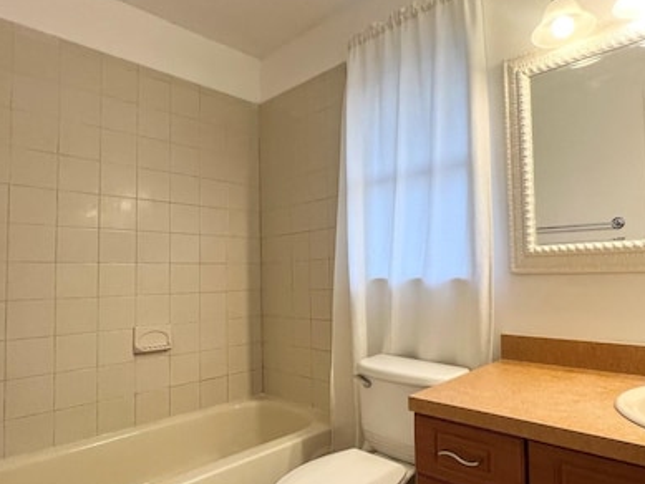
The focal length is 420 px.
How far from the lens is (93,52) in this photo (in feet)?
7.08

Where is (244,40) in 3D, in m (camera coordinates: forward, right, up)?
(2.48, -0.40, 1.11)

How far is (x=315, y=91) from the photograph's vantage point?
229 cm

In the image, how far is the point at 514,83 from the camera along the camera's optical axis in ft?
4.62

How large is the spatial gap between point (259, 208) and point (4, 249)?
1.16 metres

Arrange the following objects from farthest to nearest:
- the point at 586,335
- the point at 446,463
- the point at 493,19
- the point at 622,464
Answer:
the point at 493,19
the point at 586,335
the point at 446,463
the point at 622,464

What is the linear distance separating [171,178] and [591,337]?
203cm

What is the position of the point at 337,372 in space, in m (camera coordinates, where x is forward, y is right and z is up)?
(1.88, 0.08, -0.59)

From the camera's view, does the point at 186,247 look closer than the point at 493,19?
No

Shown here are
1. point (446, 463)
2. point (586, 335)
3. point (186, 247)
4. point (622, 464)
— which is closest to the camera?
point (622, 464)

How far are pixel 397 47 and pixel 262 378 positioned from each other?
1907 mm

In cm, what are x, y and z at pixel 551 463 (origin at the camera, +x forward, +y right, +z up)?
(78, 47, -45)

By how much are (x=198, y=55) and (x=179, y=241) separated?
101 cm

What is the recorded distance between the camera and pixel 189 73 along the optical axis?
2.42m

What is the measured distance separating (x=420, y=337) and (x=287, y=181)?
1.22 metres

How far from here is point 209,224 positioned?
2429 millimetres

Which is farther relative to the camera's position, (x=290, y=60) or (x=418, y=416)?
(x=290, y=60)

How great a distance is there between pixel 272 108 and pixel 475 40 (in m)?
1.37

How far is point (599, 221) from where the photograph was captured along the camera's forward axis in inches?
47.0

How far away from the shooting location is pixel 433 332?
1576 mm

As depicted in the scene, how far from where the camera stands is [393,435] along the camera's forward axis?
1.51 metres

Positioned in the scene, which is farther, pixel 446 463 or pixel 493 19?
pixel 493 19

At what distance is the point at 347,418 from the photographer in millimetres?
1859
